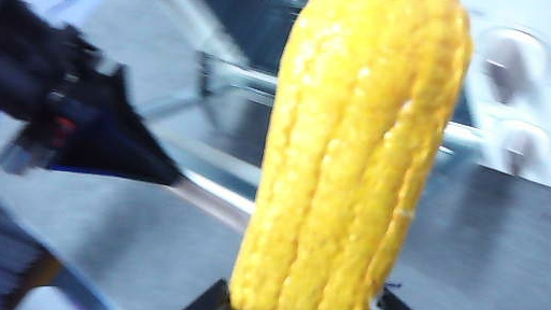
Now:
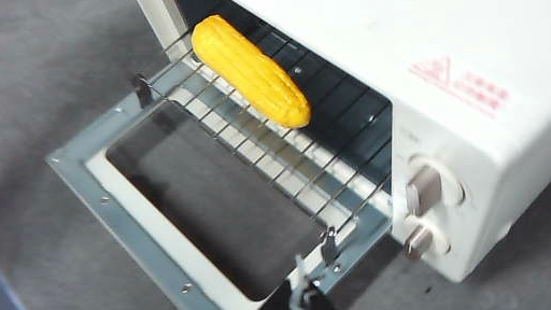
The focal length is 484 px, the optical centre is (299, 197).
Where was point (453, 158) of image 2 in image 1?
[528, 15]
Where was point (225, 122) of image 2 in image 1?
hidden
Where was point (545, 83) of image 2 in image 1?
out of view
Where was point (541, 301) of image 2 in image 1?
out of view
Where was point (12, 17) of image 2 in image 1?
hidden
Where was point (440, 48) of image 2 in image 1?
out of view
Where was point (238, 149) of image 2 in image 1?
hidden
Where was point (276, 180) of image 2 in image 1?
hidden
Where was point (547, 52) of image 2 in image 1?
out of view
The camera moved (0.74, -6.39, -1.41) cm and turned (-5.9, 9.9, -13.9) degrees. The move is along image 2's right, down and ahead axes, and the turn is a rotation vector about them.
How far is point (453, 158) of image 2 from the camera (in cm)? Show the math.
Same point in image 1: (528, 15)
Lens distortion: small
Without the rotation = (528, 15) rotated by (5.9, -9.9, 13.9) degrees = (480, 21)
Disparity in y = 21 - 158 = -137 px
Pixels from centre = 21 - 197 = -176 px
Depth = (focal length * move down - pixels from centre * move ahead) / disparity = (484 * (-6.39) - (-176) * (-1.41)) / (-137) = (-3092.76 - 248.16) / (-137) = -3340.92 / (-137) = 24.4 cm
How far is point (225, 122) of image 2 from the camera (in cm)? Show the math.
Same point in image 1: hidden, so can't triangulate
Depth by eye ≈ 51.2 cm
